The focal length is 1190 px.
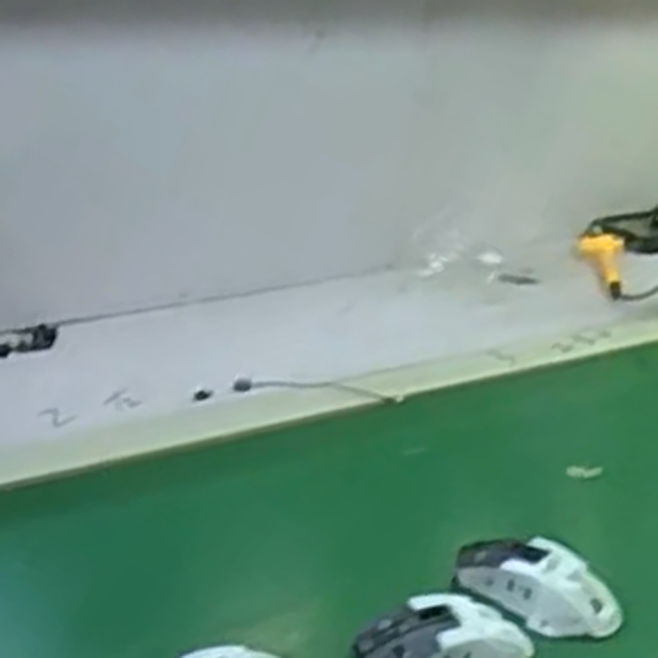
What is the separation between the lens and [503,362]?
119.1 centimetres

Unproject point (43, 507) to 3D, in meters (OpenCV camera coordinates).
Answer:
(-0.211, 0.132, 0.856)

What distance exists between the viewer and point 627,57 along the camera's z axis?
60.22 inches

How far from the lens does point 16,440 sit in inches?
37.61

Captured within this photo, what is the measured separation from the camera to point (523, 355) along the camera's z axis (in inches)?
47.53

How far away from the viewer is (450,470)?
1.09 meters

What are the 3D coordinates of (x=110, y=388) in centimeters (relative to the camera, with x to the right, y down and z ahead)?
(-19.6, 5.4, 105.4)

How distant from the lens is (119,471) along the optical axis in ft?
3.01

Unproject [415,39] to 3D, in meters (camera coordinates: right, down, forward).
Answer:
(0.092, -0.317, 1.355)

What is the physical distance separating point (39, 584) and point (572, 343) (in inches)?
26.29

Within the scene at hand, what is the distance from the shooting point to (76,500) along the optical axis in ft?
2.86

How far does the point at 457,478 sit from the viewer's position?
3.598 ft

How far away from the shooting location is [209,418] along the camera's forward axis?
3.368 feet

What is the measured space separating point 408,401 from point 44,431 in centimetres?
33.7

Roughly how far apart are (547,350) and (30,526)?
0.60m

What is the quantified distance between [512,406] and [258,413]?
27.1cm
